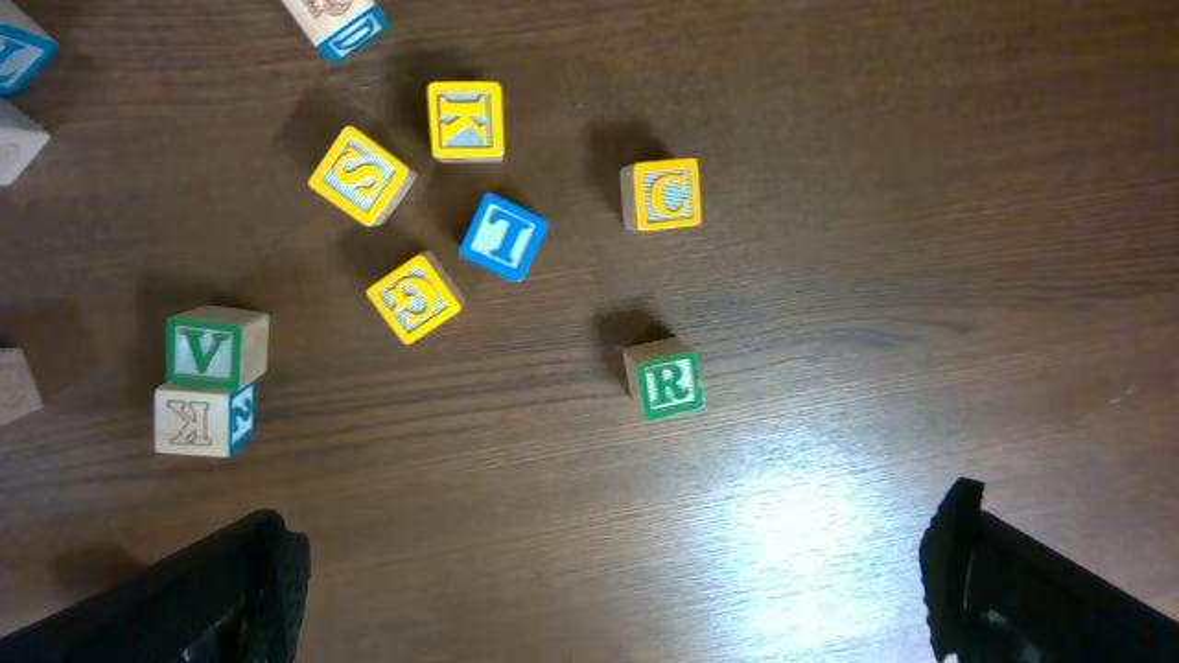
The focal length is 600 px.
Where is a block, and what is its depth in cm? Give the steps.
Pixel: (361, 177)
Edge pixels: (326, 152), (396, 203)
Size in the image = √((396 − 326)² + (203 − 152)²) = 87 px
True size ≈ 3.4 cm
Distance = focal length × true size ÷ size in the image = 600 × 3.4 ÷ 87 = 23.4 cm
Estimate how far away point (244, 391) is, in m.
0.28
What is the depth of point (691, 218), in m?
0.28
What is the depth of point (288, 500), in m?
0.30
